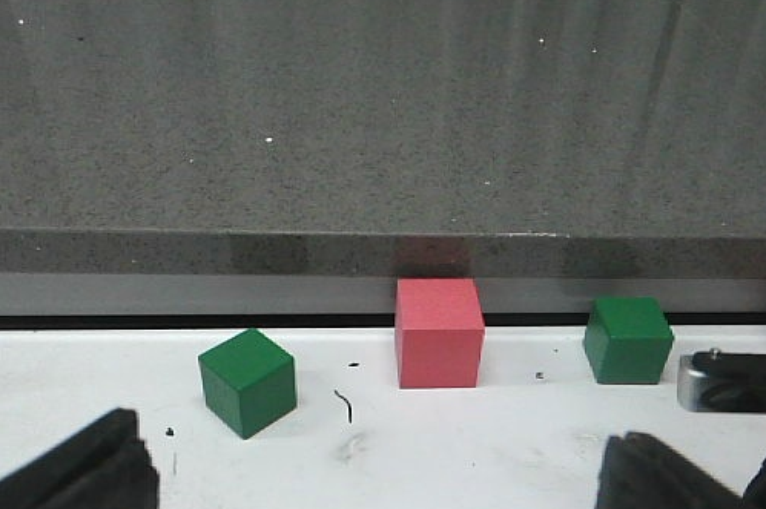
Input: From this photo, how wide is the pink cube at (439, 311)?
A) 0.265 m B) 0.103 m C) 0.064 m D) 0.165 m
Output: C)
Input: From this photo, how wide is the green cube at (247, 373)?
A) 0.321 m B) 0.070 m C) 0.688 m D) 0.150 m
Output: B)
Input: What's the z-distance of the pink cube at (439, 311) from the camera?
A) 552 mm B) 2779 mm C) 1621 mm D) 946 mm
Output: A)
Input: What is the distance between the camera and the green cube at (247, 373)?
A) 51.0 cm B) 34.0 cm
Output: A)
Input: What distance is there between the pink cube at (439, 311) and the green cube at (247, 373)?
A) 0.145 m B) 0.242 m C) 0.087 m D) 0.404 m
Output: A)
